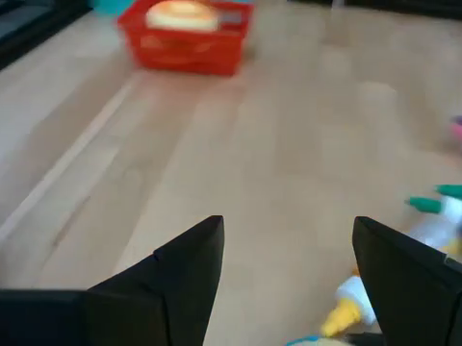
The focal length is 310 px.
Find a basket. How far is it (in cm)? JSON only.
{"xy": [205, 53], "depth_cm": 37.2}
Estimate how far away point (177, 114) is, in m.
0.338
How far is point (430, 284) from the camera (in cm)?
6.4
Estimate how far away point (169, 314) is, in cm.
6.1
